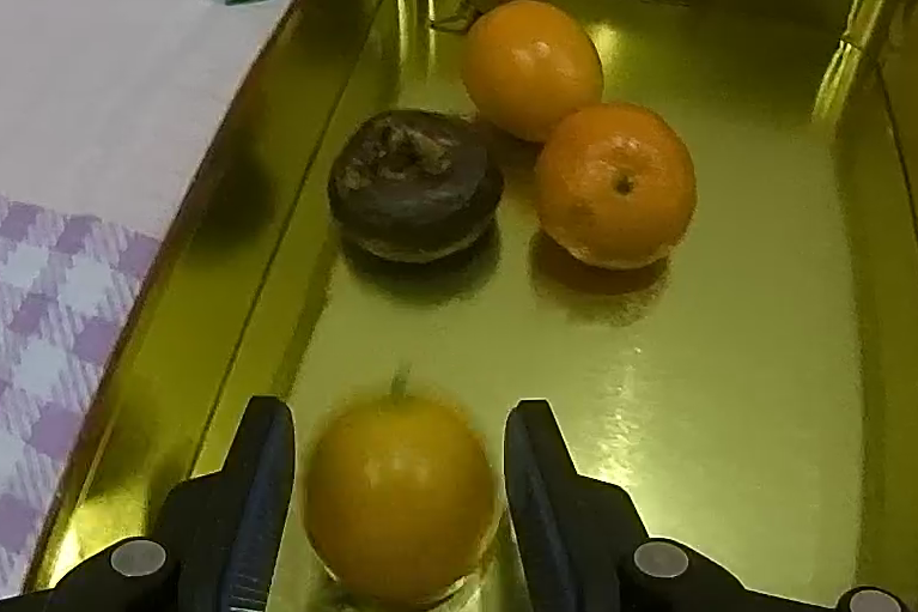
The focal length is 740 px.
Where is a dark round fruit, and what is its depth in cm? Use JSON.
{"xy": [414, 186], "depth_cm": 17.0}
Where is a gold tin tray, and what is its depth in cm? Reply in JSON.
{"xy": [833, 401], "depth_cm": 15.1}
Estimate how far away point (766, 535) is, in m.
0.14
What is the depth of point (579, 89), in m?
0.18
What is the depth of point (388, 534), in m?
0.10
